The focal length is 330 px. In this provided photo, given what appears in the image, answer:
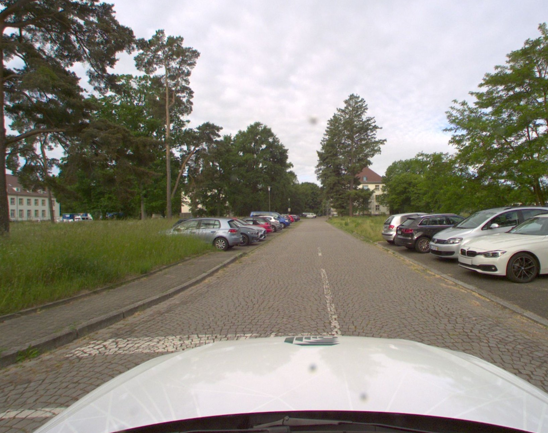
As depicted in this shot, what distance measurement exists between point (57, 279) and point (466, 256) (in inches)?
343

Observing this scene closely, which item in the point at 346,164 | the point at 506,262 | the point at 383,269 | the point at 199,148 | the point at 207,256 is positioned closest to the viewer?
the point at 506,262

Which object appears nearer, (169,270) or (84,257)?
(84,257)

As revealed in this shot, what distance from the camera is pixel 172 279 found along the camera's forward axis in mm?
8273

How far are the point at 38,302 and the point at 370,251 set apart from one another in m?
10.7

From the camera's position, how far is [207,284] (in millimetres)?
8035

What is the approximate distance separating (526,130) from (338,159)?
6086cm

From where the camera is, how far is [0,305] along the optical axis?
5.50m

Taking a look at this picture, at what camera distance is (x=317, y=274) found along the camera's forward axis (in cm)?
834

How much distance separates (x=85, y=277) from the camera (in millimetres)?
7119

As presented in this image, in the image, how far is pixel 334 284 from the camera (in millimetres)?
6980

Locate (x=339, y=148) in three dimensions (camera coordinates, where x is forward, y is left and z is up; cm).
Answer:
(7601, -1587, 1589)

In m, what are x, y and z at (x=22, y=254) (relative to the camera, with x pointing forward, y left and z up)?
(7.91, 5.55, -0.84)

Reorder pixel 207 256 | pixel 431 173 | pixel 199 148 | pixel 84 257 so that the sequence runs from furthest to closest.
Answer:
1. pixel 199 148
2. pixel 431 173
3. pixel 207 256
4. pixel 84 257

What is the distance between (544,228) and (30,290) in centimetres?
1137

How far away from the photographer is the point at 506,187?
14.8 metres

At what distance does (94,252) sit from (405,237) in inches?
396

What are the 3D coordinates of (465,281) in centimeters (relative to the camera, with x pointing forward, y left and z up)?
(710, -442, -148)

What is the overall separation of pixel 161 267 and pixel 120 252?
114cm

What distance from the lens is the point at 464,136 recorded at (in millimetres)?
16539

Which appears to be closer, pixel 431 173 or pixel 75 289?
pixel 75 289

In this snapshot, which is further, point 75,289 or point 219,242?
point 219,242

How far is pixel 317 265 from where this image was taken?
9.88 m
